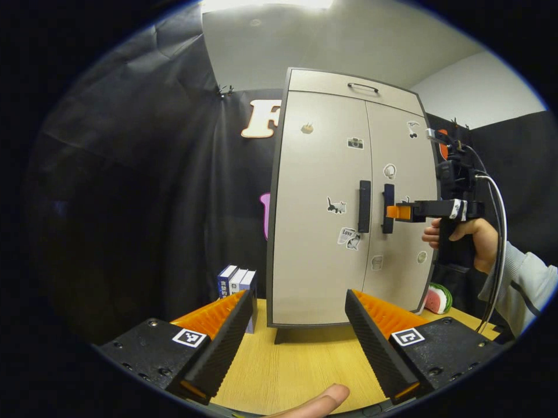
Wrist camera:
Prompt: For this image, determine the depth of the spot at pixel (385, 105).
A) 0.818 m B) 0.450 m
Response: B)

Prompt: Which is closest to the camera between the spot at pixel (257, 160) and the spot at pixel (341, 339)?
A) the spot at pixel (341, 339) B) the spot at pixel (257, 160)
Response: A)

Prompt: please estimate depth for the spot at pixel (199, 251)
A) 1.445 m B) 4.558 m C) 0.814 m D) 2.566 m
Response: C)

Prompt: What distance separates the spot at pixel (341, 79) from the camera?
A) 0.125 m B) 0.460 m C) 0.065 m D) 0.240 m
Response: B)

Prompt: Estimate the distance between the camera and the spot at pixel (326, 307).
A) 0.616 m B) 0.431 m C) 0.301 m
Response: B)

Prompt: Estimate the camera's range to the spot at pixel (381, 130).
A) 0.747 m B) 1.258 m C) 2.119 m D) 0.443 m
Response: D)

